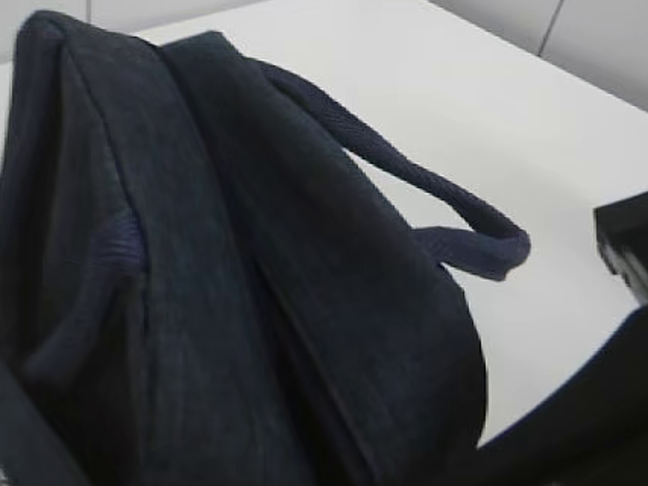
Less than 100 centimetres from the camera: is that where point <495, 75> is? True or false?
True
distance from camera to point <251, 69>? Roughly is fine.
About 27 centimetres from the camera.
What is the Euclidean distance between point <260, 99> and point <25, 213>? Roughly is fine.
I'd say 9 centimetres.
